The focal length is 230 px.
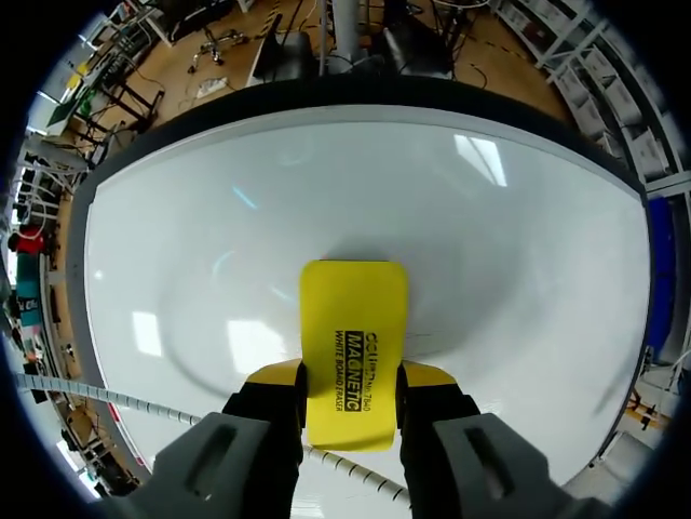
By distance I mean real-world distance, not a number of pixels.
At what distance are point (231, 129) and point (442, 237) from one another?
0.546 feet

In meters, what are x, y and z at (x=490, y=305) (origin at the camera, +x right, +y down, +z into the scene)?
(0.089, 0.026, 0.124)

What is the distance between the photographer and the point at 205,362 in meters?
0.128

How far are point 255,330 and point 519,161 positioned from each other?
22.2 cm

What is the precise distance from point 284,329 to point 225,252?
0.061m

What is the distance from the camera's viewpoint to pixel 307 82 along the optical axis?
13.3cm

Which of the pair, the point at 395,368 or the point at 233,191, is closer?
the point at 395,368

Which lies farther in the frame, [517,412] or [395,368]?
[517,412]

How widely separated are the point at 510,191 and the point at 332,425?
0.180 meters

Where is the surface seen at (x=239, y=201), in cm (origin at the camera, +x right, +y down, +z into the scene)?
(-7.2, -4.0, 13.0)

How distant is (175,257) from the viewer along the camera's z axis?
0.427 feet

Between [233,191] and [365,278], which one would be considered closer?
[365,278]

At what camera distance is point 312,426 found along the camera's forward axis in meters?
0.092

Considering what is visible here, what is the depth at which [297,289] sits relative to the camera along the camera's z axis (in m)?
0.128

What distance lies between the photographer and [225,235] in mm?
129

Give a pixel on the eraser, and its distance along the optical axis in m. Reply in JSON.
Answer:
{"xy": [351, 351], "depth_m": 0.092}

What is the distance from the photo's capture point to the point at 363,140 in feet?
0.421

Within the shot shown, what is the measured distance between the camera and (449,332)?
12.5 centimetres
